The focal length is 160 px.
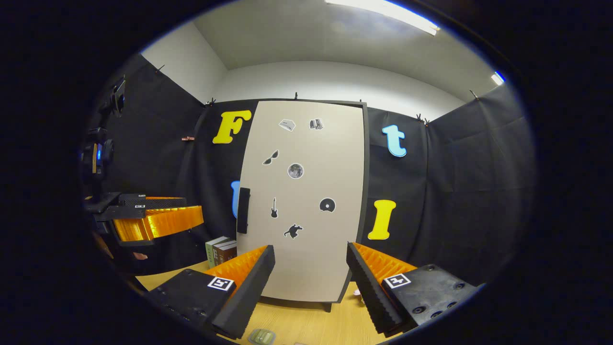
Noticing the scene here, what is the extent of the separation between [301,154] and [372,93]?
116.0 cm

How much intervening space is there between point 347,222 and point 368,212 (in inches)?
23.25

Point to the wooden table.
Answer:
(306, 323)

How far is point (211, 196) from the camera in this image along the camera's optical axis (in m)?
0.931

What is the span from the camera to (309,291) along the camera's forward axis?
0.384 meters

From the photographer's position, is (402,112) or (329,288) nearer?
(329,288)

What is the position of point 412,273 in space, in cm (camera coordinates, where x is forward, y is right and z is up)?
(6.3, 6.8, -7.1)

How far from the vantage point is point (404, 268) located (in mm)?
79

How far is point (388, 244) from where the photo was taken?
0.889m

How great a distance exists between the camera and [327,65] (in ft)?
3.956

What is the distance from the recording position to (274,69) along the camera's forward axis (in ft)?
3.966

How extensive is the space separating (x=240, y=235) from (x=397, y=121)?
127.9 centimetres

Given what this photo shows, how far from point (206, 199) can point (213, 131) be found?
1.912 feet

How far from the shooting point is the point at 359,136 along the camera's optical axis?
0.448 metres

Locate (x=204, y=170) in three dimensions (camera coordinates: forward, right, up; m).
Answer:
(0.945, -0.748, 0.044)

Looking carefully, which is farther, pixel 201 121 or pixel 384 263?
pixel 201 121

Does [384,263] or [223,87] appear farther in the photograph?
[223,87]

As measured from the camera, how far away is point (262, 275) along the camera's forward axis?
0.103 meters

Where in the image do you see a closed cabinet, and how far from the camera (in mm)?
(306,201), 432 mm
